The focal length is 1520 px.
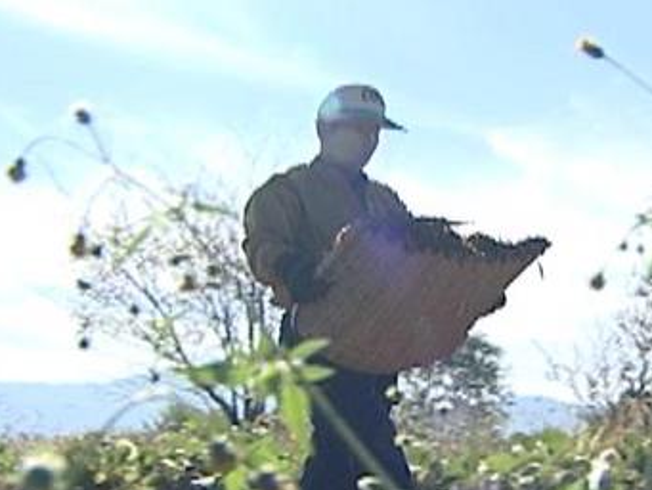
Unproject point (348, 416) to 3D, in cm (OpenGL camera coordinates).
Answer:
(6, -46, -406)

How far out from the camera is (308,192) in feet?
13.9

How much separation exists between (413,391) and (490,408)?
5.09ft

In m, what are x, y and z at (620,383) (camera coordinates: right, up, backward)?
(1.78, -0.84, -9.06)

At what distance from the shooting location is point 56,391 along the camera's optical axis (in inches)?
563

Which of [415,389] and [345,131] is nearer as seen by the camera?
[345,131]

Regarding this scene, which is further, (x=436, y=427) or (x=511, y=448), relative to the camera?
(x=436, y=427)

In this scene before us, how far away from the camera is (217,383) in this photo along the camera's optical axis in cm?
207

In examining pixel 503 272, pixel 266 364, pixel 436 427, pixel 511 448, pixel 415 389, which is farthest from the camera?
pixel 415 389

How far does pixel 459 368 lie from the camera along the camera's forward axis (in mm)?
16138

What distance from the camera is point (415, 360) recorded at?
400 centimetres

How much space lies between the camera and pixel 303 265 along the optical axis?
153 inches

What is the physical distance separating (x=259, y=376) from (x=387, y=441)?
7.14ft

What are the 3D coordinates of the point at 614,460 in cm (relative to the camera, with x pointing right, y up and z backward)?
(83, -62, -430)

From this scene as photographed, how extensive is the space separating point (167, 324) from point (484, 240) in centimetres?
135

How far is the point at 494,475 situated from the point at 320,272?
0.99 meters

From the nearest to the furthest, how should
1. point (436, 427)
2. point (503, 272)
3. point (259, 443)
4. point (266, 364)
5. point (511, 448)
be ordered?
1. point (266, 364)
2. point (259, 443)
3. point (503, 272)
4. point (511, 448)
5. point (436, 427)

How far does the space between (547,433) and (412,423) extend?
5.59 ft

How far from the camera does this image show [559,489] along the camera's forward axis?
14.2 ft

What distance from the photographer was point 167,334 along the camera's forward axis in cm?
274

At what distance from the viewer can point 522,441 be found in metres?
5.63

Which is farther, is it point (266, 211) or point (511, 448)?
point (511, 448)

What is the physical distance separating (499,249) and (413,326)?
30cm
